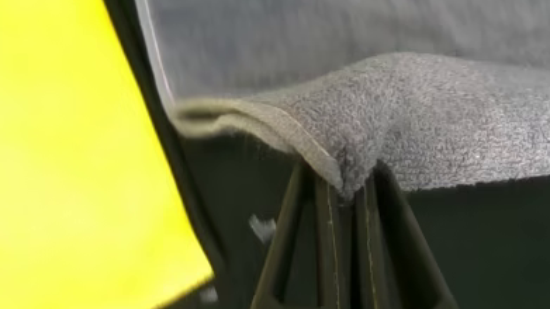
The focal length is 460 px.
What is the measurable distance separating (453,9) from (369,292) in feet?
0.922

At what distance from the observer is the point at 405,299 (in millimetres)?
81

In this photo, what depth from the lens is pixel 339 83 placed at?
133 millimetres

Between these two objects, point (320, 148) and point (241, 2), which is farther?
point (241, 2)

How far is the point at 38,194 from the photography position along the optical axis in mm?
212

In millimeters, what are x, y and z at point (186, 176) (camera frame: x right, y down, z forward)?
(-46, 12, 240)

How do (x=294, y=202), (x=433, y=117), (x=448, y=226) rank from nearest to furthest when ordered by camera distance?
(x=294, y=202) < (x=433, y=117) < (x=448, y=226)

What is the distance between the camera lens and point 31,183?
0.692 feet

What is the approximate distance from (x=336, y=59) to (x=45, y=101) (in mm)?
156

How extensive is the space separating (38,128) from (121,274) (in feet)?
0.258

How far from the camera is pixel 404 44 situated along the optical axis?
0.291 m

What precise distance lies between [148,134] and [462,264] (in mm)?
224

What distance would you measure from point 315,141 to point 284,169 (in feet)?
0.512

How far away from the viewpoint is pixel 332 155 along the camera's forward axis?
4.15 inches

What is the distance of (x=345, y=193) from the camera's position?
0.101 m

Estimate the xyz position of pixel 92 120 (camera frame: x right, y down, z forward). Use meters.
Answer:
(-0.087, -0.016, 0.222)

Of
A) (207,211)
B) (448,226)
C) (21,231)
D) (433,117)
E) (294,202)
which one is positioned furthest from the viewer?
(448,226)

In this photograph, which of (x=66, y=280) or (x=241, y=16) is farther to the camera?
(x=241, y=16)

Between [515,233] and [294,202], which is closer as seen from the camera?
[294,202]

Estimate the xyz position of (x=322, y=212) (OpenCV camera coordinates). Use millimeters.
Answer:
(10, 13, 96)

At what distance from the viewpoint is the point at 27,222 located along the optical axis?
209 millimetres

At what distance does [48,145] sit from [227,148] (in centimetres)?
8.8

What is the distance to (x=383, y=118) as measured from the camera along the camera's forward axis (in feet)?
0.437
